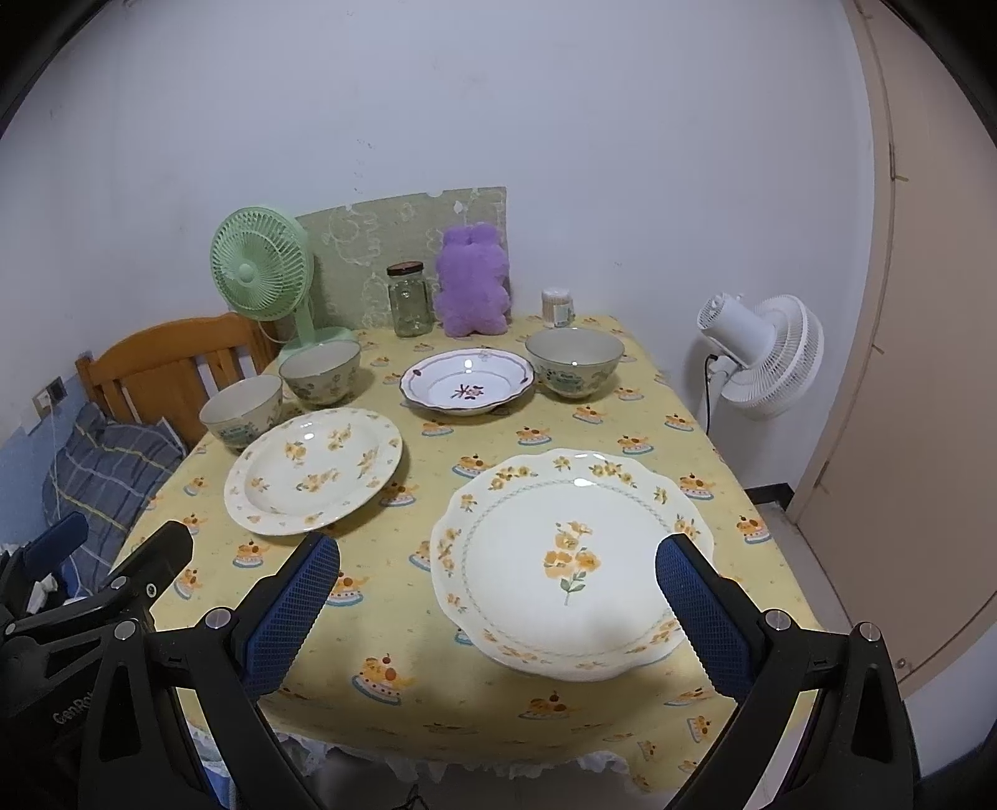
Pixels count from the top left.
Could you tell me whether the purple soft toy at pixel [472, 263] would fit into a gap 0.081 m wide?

No.

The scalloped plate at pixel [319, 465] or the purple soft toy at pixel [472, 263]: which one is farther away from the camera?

The purple soft toy.

